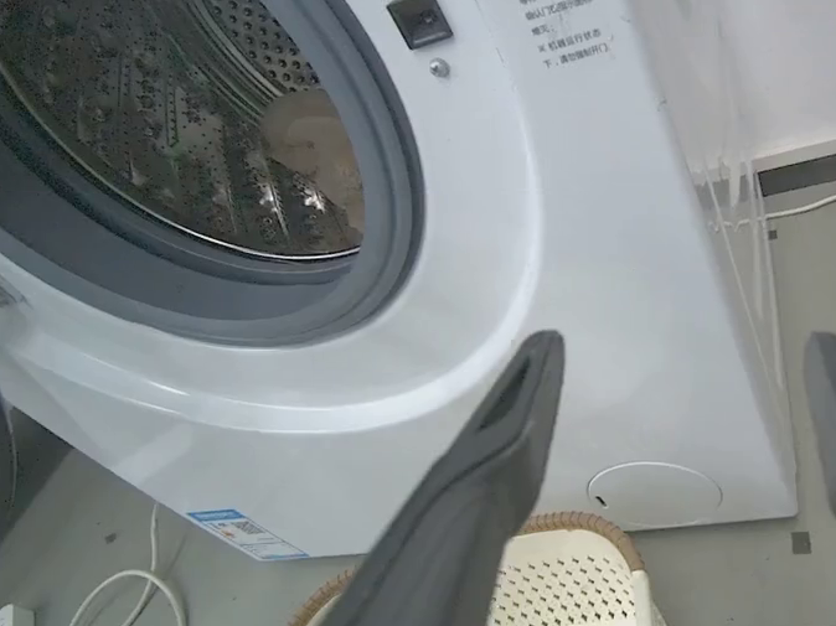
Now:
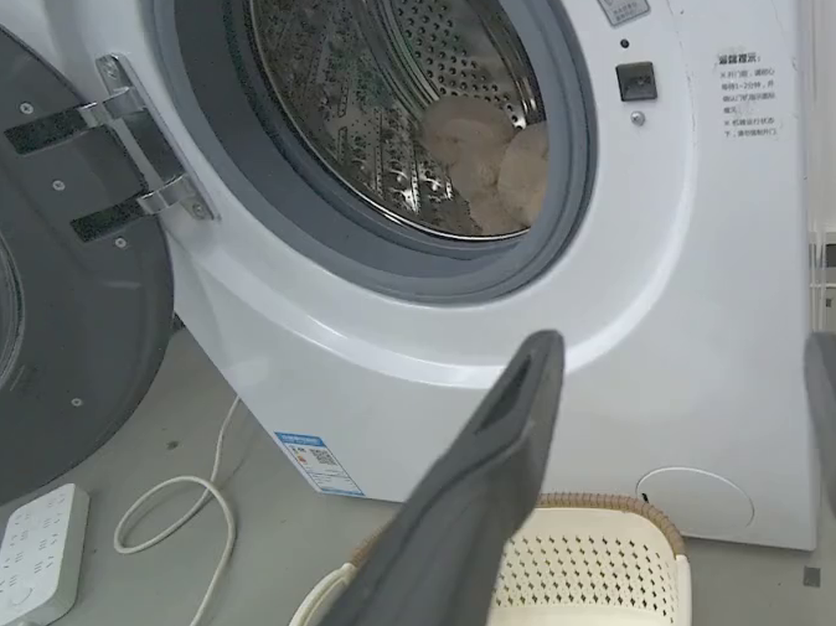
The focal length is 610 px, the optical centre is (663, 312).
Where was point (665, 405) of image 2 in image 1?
[587, 404]
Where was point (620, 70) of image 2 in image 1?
[394, 8]
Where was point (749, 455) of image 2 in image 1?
[698, 436]
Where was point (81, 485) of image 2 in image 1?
[21, 604]
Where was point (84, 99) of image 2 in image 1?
out of view
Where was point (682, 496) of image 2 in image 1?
[639, 491]
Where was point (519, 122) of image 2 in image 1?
hidden
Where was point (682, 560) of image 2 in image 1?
[640, 576]
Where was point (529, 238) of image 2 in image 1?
[369, 246]
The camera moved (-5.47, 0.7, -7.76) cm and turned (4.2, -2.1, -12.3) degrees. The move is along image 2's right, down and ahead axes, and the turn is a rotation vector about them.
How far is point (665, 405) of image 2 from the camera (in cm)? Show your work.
Same point in image 1: (587, 404)
Lens distortion: small
Without the rotation = (587, 404) rotated by (-4.2, 2.1, 12.3) degrees = (586, 433)
Shift in x = 586 - 665 = -79 px
Pixels from centre = 586 - 663 = -77 px
Depth = (focal length * move right - pixels from centre * move ahead) / shift = (610 * (-5.47) - (-77) * (-7.76)) / (-79) = (-3336.7 - 597.52) / (-79) = -3934.22 / (-79) = 49.8 cm
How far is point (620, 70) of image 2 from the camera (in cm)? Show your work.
Same point in image 1: (394, 8)
Lens distortion: small
Without the rotation = (394, 8) rotated by (-4.2, 2.1, 12.3) degrees = (491, 20)
Shift in x = 491 - 620 = -129 px
Pixels from centre = 491 - 663 = -172 px
Depth = (focal length * move right - pixels from centre * move ahead) / shift = (610 * (-5.47) - (-172) * (-7.76)) / (-129) = (-3336.7 - 1334.72) / (-129) = -4671.42 / (-129) = 36.2 cm
